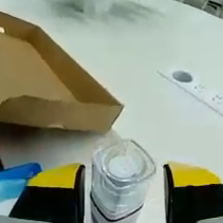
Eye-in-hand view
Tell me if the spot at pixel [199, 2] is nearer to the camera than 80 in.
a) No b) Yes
a) No

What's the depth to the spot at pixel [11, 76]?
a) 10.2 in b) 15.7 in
a) 10.2 in

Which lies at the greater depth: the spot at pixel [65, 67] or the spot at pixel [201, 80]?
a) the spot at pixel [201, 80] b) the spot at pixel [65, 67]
a) the spot at pixel [201, 80]

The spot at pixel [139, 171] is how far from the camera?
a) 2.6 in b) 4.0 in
b) 4.0 in

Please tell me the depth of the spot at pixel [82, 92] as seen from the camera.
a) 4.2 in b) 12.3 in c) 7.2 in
b) 12.3 in

